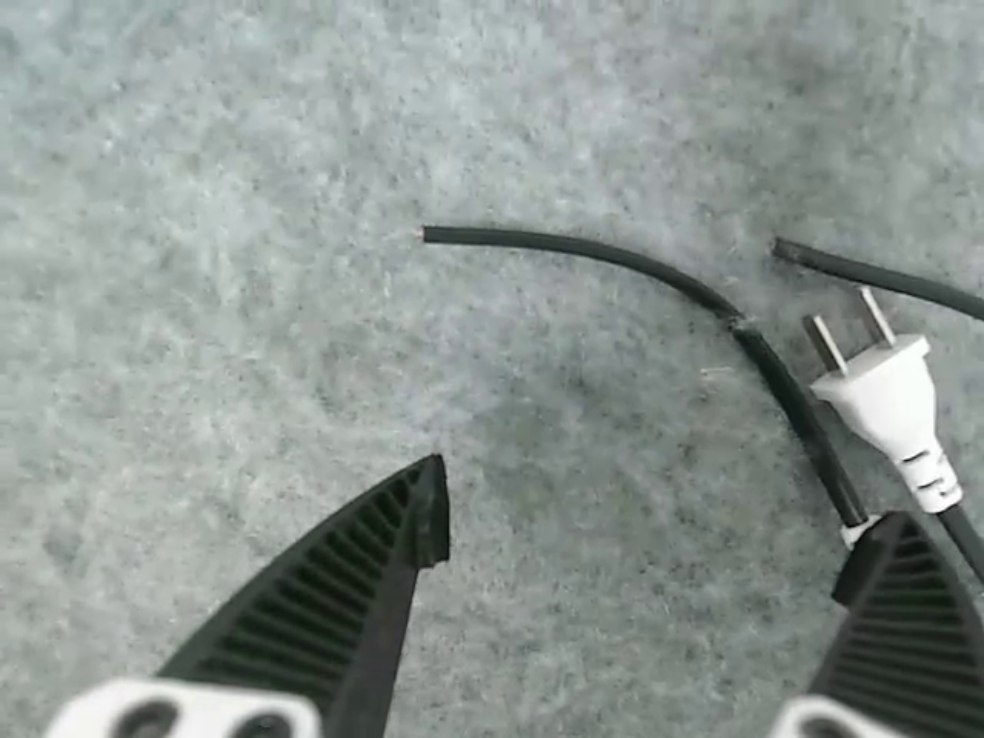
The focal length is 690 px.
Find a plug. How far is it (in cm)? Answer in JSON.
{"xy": [883, 391], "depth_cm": 15.2}
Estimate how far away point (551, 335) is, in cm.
15.5
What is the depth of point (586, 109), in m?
0.156
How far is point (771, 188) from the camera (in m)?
0.161
